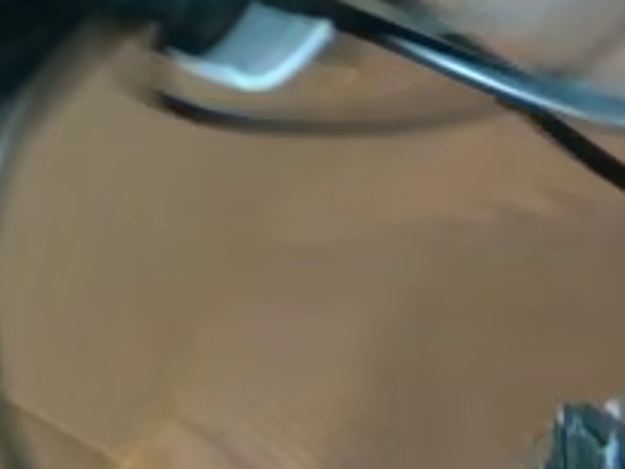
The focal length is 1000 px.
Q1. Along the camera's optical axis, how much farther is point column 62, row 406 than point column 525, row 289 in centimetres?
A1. 42

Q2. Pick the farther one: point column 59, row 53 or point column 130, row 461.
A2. point column 130, row 461

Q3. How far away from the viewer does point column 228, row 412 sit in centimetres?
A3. 79

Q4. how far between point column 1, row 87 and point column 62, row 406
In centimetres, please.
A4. 78

